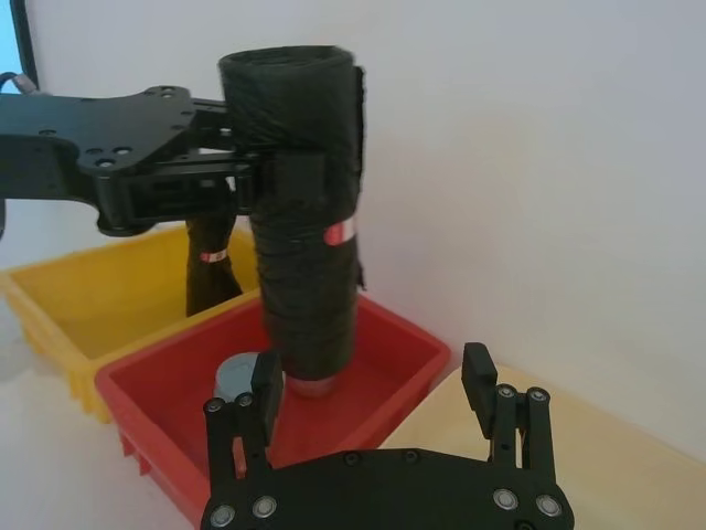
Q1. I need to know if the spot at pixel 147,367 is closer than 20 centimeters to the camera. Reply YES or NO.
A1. NO

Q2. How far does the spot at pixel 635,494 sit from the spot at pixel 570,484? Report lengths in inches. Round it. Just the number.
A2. 2

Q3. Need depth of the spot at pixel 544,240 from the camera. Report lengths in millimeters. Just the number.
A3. 332

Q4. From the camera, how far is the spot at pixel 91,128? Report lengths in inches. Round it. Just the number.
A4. 6

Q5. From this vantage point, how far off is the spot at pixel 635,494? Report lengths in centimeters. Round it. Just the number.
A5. 33

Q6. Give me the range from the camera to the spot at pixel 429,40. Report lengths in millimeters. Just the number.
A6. 338

